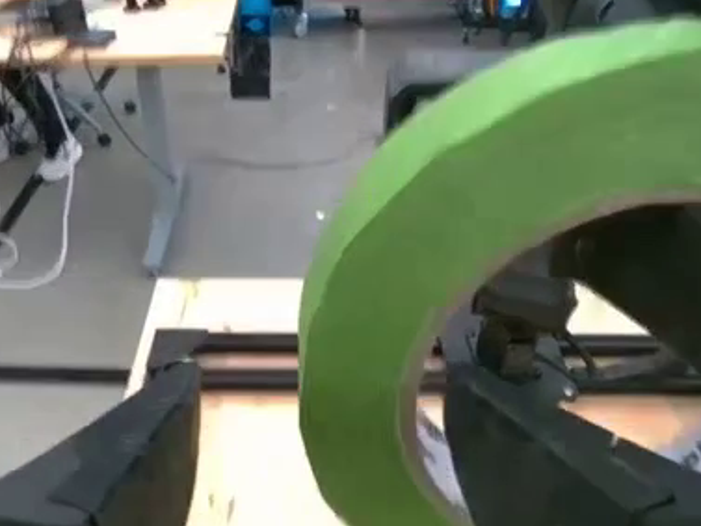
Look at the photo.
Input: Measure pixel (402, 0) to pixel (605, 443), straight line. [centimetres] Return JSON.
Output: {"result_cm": 479.6}
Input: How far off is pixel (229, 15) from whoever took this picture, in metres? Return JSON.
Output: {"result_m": 1.954}
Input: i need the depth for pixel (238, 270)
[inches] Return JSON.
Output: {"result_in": 84.3}
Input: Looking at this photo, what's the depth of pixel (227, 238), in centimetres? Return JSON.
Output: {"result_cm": 229.9}
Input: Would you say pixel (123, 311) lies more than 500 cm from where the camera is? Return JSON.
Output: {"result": false}
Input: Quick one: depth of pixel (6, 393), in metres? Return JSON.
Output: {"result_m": 1.623}
